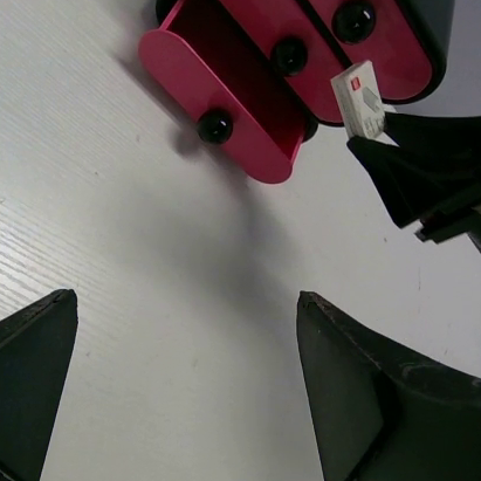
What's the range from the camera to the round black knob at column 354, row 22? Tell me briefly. Estimated at 0.321 m.
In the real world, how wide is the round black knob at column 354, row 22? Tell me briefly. Roughly 0.028 m.
